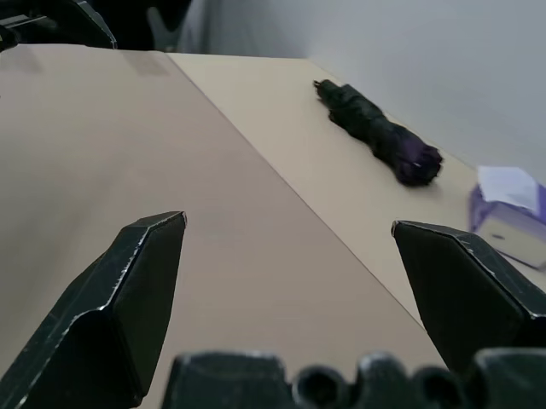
the depth at the surface at column 248, row 137 in inches?
About 20 inches.
Estimate how far from the lens the surface at column 23, row 362 is. (in inches)
About 2 inches.
For the surface at column 115, row 251 and the surface at column 206, row 98, whose distance to the camera is larger?
The surface at column 206, row 98.
Camera distance of the surface at column 456, row 275 in inches?
About 3 inches.
I want to know how far the surface at column 474, row 211 is from the camera. (in inches)
About 18 inches.
